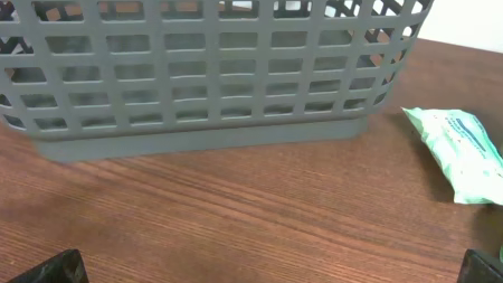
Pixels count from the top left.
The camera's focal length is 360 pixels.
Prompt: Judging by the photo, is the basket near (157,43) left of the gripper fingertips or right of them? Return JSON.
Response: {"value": "left"}

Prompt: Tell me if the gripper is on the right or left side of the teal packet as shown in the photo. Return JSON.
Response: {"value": "left"}

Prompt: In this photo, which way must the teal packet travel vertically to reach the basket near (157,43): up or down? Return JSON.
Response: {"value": "up"}

